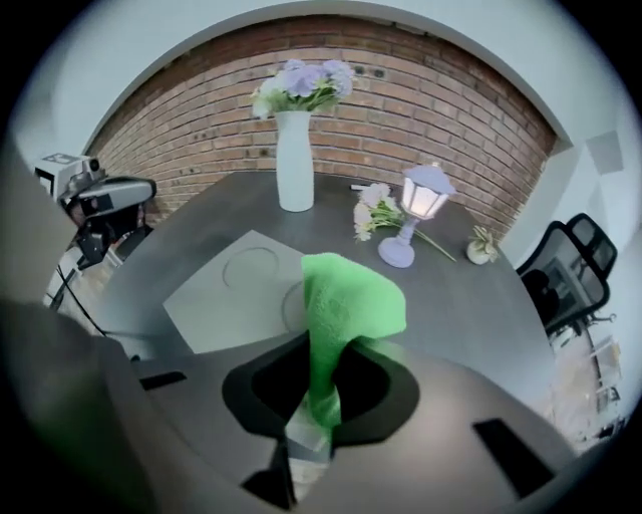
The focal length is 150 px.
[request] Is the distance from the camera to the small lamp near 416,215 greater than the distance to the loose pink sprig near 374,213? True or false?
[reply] false
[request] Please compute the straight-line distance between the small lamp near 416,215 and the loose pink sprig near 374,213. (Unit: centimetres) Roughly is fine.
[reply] approximately 14 cm
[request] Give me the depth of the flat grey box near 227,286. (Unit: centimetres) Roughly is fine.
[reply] approximately 17 cm
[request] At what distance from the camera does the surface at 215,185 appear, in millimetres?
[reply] approximately 528 mm
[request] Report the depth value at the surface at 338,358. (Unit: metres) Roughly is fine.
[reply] approximately 0.08 m
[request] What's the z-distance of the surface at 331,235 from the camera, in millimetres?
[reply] approximately 332 mm
